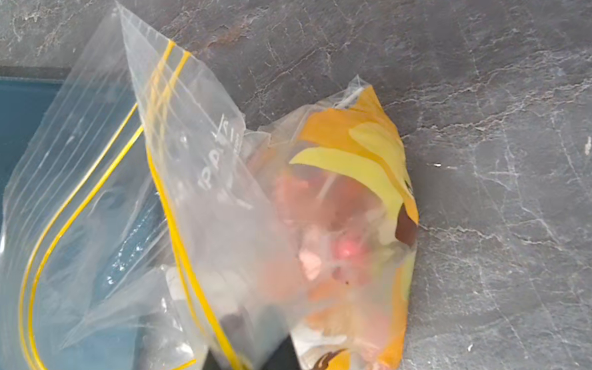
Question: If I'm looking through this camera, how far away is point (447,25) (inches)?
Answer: Approx. 10 in.

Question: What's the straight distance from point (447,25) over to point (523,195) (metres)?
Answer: Approx. 0.09 m.

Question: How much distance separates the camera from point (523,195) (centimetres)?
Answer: Approx. 24 cm.

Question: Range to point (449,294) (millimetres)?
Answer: Approx. 251 mm.

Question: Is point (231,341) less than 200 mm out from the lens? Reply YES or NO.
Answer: YES.

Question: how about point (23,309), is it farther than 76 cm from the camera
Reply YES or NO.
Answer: NO.

